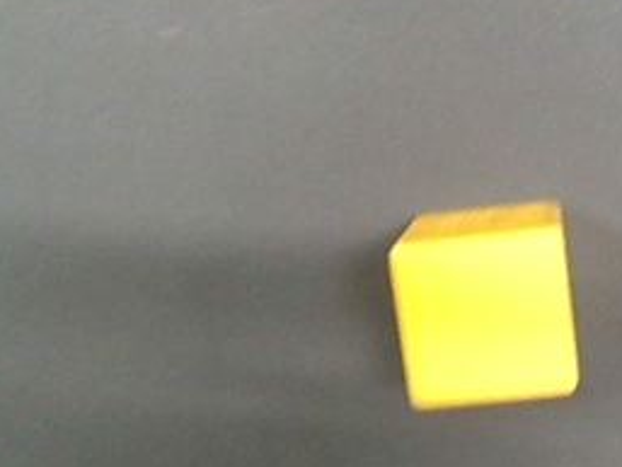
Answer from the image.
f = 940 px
Tell me the distance from the viewpoint to the spot at pixel (318, 393). [m] Tell me briefly. 0.335 m or so.
Tell me the distance from the viewpoint to the block. [m] Tell me briefly. Looks like 0.263 m.
Using depth, how far is the spot at pixel (323, 231) from the spot at pixel (569, 187)? [m] Tell me briefly. ~0.085 m
